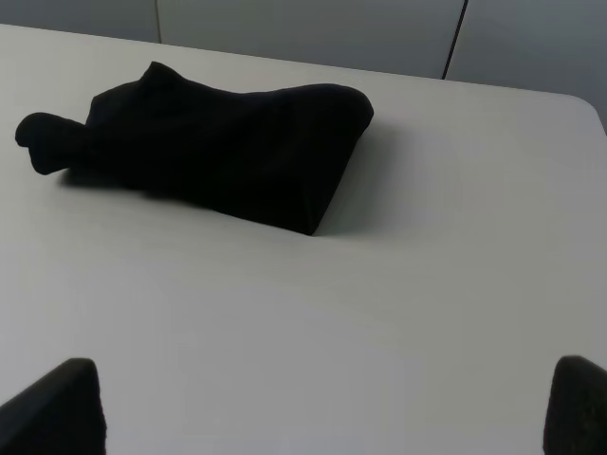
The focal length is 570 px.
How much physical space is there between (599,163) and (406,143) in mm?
194

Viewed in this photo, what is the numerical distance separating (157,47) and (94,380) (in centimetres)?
61.3

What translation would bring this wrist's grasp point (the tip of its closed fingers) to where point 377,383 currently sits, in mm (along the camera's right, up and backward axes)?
(48, -73, -273)

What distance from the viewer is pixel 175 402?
37.1cm

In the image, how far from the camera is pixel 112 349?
39.5 cm

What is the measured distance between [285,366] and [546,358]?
0.19 m

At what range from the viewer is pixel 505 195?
0.54m

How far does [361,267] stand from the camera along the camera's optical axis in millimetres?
461

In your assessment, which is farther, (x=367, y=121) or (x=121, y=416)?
(x=367, y=121)

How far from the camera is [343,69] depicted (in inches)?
26.32

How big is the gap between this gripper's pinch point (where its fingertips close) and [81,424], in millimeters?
48

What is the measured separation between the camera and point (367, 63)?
784mm

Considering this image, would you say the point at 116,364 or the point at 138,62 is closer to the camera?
the point at 116,364

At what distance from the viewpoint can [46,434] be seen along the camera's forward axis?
0.314 ft

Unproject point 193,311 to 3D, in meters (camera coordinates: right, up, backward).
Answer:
(-0.079, -0.059, -0.420)

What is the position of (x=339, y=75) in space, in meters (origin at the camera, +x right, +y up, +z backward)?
(0.043, 0.179, -0.658)

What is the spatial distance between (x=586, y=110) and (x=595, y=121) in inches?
0.85

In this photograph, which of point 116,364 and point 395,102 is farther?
point 395,102

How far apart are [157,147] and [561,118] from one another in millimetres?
433

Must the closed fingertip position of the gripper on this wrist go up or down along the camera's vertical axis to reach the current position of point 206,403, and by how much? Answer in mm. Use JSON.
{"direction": "down", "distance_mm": 81}

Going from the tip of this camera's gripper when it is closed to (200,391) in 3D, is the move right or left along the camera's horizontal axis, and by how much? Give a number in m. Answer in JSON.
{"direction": "left", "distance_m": 0.071}

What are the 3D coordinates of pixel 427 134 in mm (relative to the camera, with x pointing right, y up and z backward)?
(130, 101, -593)

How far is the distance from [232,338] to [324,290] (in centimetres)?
8.2

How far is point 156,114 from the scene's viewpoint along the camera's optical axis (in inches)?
19.90

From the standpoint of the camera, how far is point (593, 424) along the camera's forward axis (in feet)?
0.33
